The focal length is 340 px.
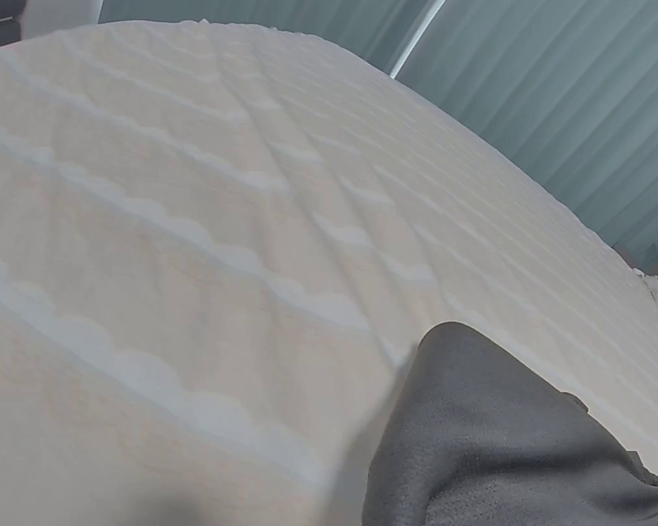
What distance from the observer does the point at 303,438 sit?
112mm

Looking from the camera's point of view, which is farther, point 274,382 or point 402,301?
point 402,301

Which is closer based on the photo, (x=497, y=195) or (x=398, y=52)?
(x=497, y=195)

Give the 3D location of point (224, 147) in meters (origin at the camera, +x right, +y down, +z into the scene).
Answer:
(-0.076, -0.085, 0.248)

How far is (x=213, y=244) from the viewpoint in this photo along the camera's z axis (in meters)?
0.170

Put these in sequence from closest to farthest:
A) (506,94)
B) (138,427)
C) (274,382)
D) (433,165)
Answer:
(138,427)
(274,382)
(433,165)
(506,94)

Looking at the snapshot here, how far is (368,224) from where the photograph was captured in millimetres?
249

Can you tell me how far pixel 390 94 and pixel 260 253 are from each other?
763 millimetres

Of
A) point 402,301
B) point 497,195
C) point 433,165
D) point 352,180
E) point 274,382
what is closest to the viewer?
point 274,382

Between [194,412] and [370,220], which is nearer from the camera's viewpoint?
[194,412]

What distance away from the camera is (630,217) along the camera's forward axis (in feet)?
4.386

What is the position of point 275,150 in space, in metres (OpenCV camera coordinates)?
(-0.044, -0.090, 0.275)

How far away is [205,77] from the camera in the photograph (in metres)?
0.346

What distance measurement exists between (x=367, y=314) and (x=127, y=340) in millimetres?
114

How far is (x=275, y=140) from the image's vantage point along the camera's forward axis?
290mm

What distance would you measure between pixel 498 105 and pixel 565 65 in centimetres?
33.6

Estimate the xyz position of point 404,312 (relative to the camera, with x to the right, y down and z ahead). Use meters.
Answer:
(0.044, 0.028, 0.192)

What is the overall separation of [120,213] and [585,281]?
65.5 cm

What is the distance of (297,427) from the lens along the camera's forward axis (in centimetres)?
11.5

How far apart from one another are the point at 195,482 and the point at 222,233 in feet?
0.402

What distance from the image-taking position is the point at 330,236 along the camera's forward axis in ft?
0.712

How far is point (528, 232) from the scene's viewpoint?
0.496m

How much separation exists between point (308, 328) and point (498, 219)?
1.295 feet
